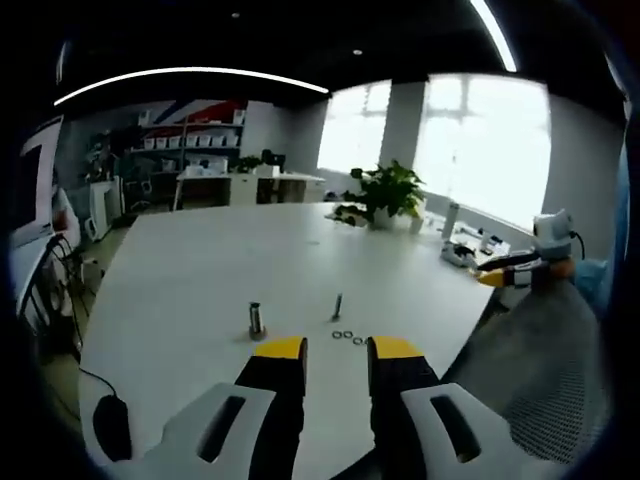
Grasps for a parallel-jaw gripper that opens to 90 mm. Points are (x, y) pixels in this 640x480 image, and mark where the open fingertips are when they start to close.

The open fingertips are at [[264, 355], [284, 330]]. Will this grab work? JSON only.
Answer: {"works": false, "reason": "misses"}

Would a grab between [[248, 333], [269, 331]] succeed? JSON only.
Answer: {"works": false, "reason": "misses"}

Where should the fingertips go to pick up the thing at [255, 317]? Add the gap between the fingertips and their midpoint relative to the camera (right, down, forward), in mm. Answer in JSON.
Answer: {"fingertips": [[237, 321], [273, 316]], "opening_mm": 62, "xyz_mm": [-128, 124, 314]}

